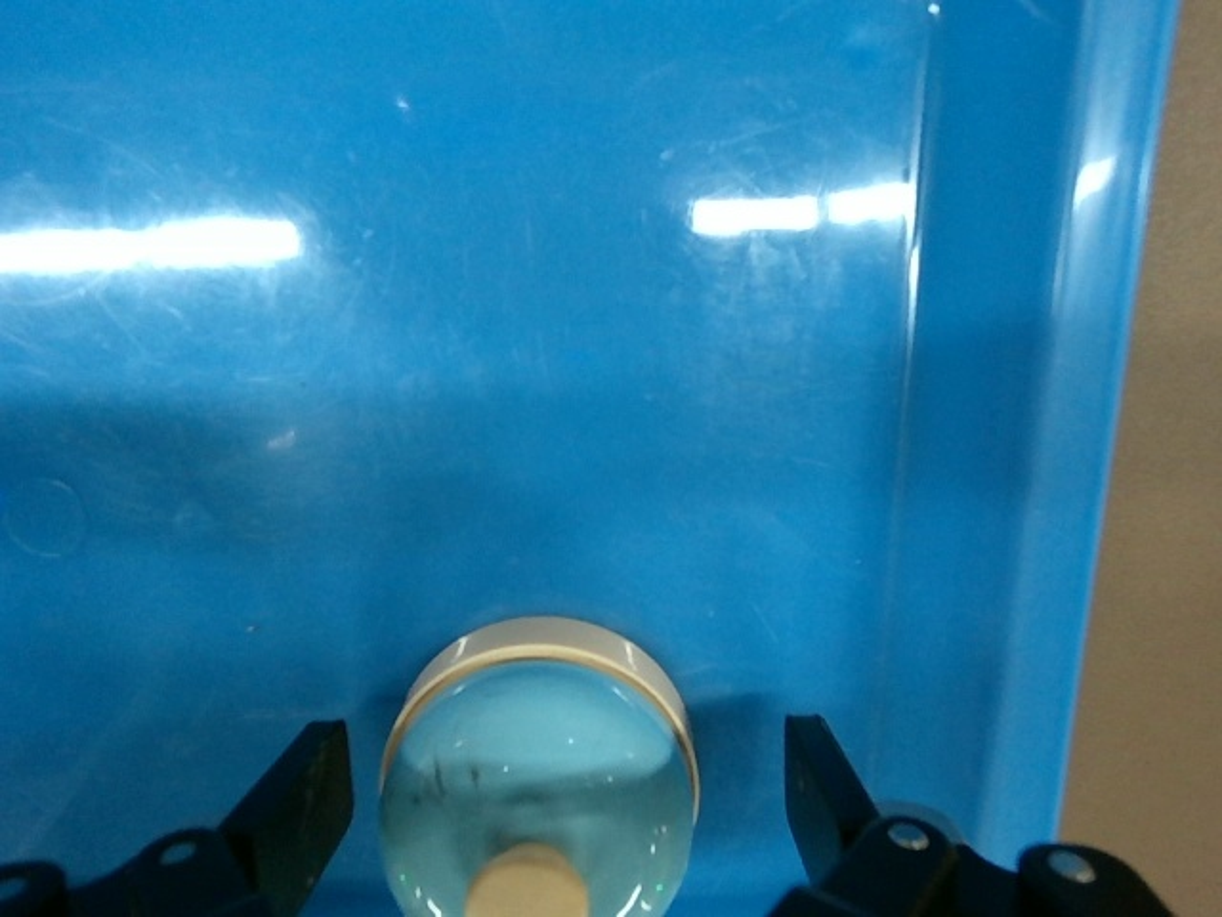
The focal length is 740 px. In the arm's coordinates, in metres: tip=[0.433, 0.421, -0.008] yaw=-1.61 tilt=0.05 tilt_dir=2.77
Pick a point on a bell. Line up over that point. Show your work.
Bell: pixel (539, 784)
Where the gripper would land: (566, 730)
Gap right in the picture ≈ -0.002 m
Gap up in the picture ≈ 0.011 m, ignoring height (the point only appears below the landing spot because of the viewpoint)
Picture right, in the arm's axes = (cos(yaw), sin(yaw)) = (cos(-1.61), sin(-1.61)) = (-0.039, -0.999)
Picture up, in the arm's axes = (-sin(yaw), cos(yaw)) = (0.999, -0.039)
Move = gap right * picture right + gap up * picture up = -0.002 * (-0.039, -0.999) + 0.011 * (0.999, -0.039) = (0.011, 0.002) m
Goal = tip + move = (0.433, 0.421) + (0.011, 0.002) = (0.444, 0.423) m
Distance to move = sqrt(0.011^2 + 0.002^2) = 0.011 m
Lined up before the move (within 0.02 m)? 0.011 < 0.02, so yes
